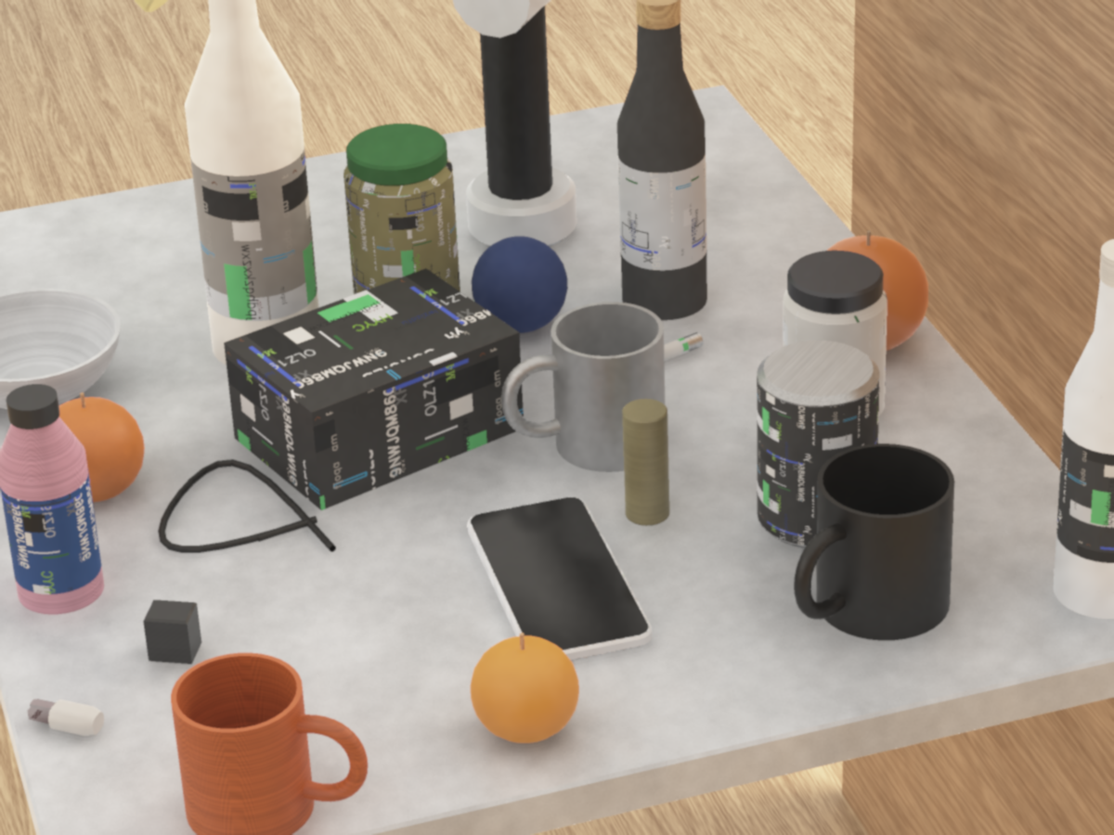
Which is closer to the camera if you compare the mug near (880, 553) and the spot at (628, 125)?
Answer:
mug near (880, 553)
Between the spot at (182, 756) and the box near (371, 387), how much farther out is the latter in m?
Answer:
0.27
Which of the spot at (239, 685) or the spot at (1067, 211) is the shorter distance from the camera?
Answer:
spot at (239, 685)
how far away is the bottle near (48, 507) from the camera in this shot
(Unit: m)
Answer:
1.76
